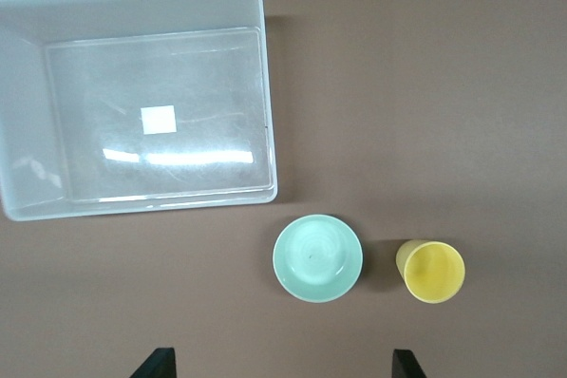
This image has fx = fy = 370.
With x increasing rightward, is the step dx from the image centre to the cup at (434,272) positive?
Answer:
yes
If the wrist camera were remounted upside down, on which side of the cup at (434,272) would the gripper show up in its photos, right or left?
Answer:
right
